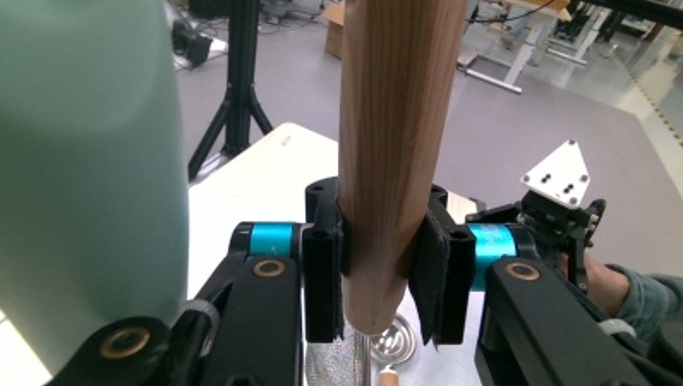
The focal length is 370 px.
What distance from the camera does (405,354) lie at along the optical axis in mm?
448

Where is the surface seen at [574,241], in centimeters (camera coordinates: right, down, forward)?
(22.5, 4.7, 36.2)

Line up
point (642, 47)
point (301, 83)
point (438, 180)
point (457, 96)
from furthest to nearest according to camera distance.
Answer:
1. point (642, 47)
2. point (457, 96)
3. point (301, 83)
4. point (438, 180)

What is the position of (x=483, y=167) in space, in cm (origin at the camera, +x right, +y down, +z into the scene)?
(82.0, -15.0, 216.4)

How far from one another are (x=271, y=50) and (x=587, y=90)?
3351 millimetres

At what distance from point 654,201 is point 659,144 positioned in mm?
1164

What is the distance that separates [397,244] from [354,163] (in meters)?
0.02

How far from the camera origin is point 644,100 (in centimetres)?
409.4

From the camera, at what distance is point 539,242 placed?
37.3 centimetres

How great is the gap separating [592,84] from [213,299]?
5.11 metres

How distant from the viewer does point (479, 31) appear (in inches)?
156.70

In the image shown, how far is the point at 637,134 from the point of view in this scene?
3217mm

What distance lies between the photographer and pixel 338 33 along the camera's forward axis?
9.400 feet

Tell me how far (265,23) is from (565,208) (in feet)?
11.14

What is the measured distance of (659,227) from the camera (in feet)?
6.95

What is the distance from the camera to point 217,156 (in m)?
1.66

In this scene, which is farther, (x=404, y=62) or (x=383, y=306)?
(x=383, y=306)

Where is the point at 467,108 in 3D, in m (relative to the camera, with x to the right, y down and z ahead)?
(0.947, -0.632, 2.797)

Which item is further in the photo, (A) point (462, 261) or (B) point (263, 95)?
(B) point (263, 95)

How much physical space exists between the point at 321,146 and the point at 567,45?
198.90 inches

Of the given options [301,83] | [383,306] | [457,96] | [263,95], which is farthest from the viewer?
[457,96]

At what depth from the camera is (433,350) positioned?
0.47 metres

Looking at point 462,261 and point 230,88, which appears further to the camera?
point 230,88
